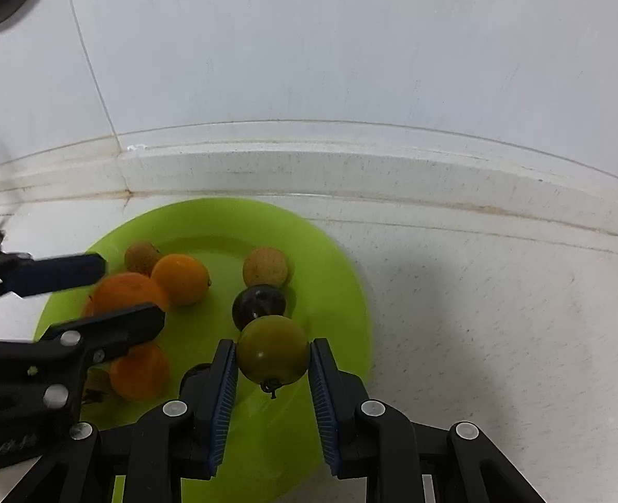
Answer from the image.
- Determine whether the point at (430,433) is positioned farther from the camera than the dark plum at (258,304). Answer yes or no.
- no
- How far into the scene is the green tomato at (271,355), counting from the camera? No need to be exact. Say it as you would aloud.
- ten centimetres
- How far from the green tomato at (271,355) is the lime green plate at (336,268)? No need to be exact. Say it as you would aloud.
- nine centimetres
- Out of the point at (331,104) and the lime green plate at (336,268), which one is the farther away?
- the point at (331,104)
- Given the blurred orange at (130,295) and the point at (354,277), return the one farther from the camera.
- the point at (354,277)
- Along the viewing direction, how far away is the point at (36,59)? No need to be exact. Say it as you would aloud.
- seventeen centimetres
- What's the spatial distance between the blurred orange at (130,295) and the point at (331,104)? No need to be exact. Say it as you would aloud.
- nineteen centimetres
